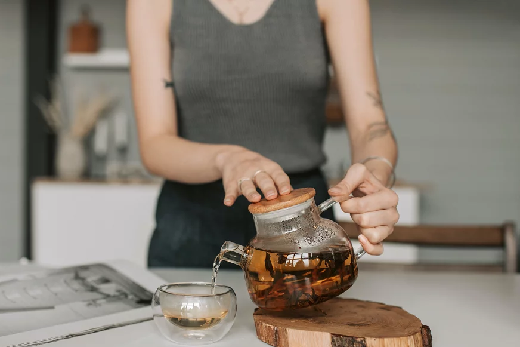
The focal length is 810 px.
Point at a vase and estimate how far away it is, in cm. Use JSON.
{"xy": [70, 157], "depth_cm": 331.5}
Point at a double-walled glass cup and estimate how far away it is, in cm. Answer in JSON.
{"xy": [194, 312], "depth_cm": 81.7}
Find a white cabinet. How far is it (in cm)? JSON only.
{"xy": [133, 221], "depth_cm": 303.4}
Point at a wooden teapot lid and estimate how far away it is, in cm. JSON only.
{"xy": [282, 201], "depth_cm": 80.8}
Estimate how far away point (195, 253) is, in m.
1.365
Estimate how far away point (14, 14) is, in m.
3.662
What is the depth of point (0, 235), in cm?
377.4
